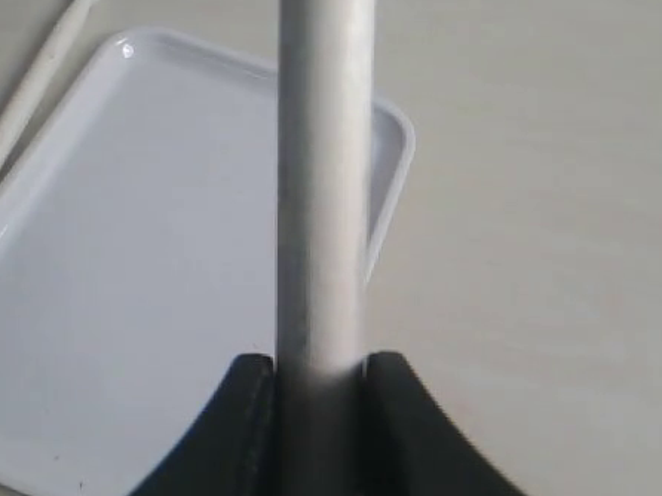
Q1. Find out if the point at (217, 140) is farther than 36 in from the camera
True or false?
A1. false

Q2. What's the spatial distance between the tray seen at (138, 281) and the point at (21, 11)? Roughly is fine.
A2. 20 cm

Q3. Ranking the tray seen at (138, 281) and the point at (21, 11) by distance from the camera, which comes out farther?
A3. the point at (21, 11)

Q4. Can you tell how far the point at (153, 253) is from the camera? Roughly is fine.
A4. 37 cm

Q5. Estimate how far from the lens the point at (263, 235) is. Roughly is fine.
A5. 38 cm

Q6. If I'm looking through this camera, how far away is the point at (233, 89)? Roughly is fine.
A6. 42 cm

